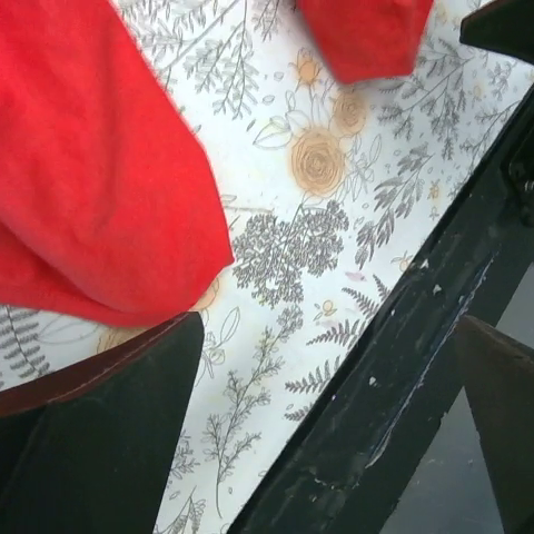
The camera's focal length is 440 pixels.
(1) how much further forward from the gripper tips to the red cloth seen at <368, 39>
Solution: Something like 17.0 centimetres.
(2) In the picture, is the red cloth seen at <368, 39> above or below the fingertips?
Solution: The red cloth seen at <368, 39> appears above the fingertips in the picture.
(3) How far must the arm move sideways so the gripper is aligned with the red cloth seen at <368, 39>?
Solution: About 2.1 centimetres right, I think.
